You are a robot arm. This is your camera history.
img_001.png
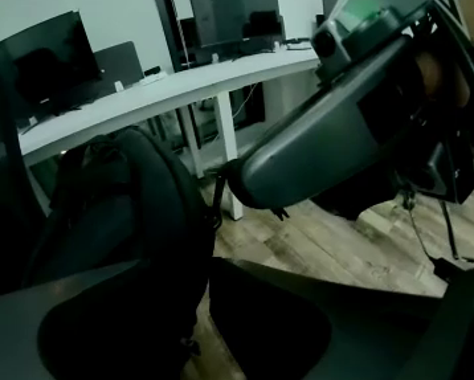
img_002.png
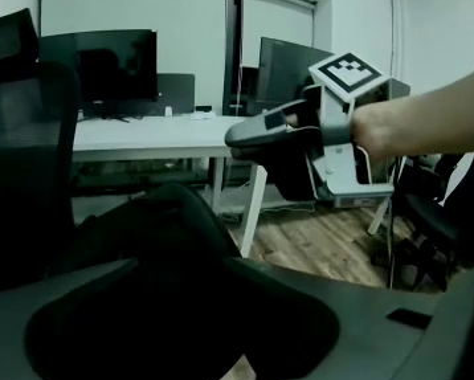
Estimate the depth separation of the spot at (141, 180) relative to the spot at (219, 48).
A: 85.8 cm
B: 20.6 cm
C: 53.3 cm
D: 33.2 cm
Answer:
C
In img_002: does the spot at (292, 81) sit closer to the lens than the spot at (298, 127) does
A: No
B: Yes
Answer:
A
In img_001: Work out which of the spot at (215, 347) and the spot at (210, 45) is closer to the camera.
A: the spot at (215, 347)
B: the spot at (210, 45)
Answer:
A
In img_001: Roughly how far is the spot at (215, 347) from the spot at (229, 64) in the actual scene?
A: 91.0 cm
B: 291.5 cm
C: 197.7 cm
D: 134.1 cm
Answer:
D
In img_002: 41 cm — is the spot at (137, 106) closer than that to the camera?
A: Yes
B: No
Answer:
B
